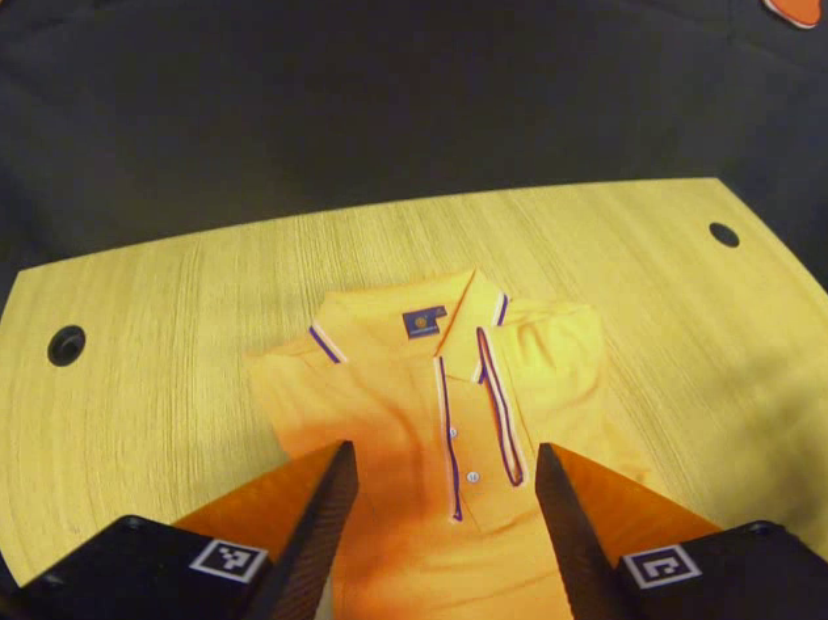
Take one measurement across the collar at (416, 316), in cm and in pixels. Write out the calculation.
Physical size ≈ 15.6 cm
Edges: (323, 302), (489, 327)
Size in the image = √((489 - 323)² + (327 - 302)²) = 168 px
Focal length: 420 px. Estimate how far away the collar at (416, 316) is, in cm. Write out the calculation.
Depth = focal length · physical size / size in the image = 420 · 15.6 / 168 = 39.0 cm
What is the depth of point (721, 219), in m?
0.520
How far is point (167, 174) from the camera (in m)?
0.352
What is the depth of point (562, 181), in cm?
52.1
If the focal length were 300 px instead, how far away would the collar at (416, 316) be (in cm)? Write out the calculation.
Depth = focal length · physical size / size in the image = 300 · 15.6 / 168 = 27.9 cm
